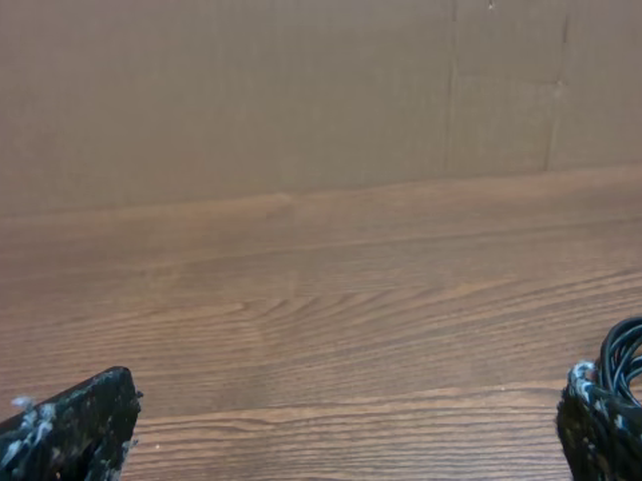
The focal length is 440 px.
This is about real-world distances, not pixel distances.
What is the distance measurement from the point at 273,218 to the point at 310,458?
342 millimetres

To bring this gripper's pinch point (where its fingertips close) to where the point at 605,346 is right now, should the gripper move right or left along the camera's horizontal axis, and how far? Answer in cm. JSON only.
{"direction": "right", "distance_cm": 18.4}

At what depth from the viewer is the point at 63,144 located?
0.610 m

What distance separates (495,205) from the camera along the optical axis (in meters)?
0.528

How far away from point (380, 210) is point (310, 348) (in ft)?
0.815

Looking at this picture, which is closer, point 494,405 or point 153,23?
point 494,405

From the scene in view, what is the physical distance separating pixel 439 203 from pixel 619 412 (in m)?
0.495

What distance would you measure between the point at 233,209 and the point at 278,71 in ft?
0.620

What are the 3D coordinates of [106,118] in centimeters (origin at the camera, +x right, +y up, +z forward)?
(-28.1, 16.1, 59.0)

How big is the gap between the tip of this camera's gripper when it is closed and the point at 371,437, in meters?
0.200

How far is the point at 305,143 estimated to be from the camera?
0.599 m

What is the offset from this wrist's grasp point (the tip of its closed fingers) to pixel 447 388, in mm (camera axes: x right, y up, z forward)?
(82, -69, 201)

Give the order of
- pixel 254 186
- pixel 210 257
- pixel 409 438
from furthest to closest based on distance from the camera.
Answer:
pixel 254 186 → pixel 210 257 → pixel 409 438

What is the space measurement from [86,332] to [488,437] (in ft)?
1.128

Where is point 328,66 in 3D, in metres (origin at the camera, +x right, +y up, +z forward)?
(0.010, 0.221, 0.551)

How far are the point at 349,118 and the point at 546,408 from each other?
42.7cm

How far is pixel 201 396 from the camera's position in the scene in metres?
0.319

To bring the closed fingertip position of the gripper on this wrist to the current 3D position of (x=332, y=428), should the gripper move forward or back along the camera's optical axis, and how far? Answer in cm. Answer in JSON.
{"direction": "forward", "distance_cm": 18.6}

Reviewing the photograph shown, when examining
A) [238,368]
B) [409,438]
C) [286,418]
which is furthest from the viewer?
[238,368]

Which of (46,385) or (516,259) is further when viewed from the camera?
(516,259)

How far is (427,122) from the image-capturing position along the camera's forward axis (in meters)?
0.581

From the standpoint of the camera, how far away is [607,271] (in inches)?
15.25

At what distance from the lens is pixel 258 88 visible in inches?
22.32

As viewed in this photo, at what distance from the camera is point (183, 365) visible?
0.349 meters

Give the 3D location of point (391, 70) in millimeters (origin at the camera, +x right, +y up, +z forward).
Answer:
(91, 219, 551)

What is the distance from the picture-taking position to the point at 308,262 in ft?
1.512

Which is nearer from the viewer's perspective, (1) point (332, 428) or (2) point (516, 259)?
(1) point (332, 428)
